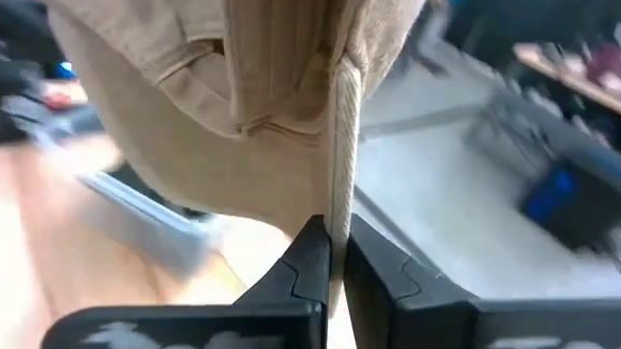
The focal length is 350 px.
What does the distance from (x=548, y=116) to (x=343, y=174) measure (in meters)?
3.399

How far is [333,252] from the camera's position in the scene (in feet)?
0.301

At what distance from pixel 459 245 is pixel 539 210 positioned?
86.4cm

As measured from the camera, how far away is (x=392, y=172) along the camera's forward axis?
242.5 cm

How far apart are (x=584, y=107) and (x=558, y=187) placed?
30.61 inches

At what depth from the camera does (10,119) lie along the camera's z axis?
55.6 cm

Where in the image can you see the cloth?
(235, 91)

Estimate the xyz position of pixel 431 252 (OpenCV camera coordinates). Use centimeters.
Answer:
(67.2, 43.7, 191.8)

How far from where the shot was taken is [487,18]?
3.862m

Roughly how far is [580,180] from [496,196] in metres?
0.509

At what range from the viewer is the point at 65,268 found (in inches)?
17.43

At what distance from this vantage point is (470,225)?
2197 mm

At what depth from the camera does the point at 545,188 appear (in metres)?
2.390

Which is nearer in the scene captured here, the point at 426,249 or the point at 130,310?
the point at 130,310

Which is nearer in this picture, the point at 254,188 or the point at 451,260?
the point at 254,188

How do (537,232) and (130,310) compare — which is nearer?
(130,310)

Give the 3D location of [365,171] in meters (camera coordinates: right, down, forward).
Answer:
(0.371, -0.021, 2.339)

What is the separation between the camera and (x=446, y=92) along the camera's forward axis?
3940mm
